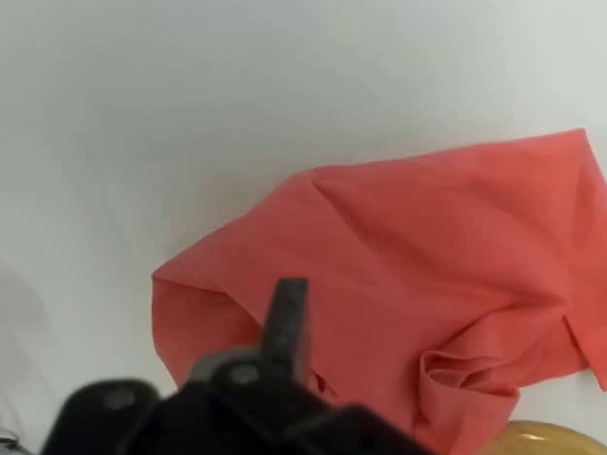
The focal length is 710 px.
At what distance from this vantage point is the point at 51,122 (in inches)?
17.61

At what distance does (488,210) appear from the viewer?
40.6 centimetres

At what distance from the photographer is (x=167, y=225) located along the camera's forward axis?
474 mm

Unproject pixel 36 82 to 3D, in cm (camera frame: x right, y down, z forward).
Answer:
(-15.7, -8.6, 43.5)

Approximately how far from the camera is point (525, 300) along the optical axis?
436mm

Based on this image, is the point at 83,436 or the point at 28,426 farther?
the point at 28,426

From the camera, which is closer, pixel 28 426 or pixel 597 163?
pixel 597 163

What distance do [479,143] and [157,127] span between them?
192 mm

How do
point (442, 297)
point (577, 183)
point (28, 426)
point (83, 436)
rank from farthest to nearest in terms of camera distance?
point (28, 426) → point (442, 297) → point (577, 183) → point (83, 436)

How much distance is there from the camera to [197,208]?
0.463 m

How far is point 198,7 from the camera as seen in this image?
1.284 feet

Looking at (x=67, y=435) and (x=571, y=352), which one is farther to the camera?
(x=571, y=352)

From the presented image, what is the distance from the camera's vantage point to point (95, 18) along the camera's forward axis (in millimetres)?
406

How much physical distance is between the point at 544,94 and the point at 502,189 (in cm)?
5.8

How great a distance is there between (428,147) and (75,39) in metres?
0.210

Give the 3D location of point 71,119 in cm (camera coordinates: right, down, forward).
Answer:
(-13.9, -6.6, 44.4)

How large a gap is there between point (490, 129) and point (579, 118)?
4.9 cm

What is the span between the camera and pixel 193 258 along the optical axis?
0.394m

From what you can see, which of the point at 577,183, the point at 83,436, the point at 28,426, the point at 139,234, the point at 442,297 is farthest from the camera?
the point at 28,426

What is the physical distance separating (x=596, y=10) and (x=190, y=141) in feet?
0.790

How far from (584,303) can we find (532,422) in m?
0.110

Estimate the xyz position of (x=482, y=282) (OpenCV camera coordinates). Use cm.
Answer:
(11.0, 3.3, 43.1)

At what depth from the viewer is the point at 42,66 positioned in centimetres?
42.9
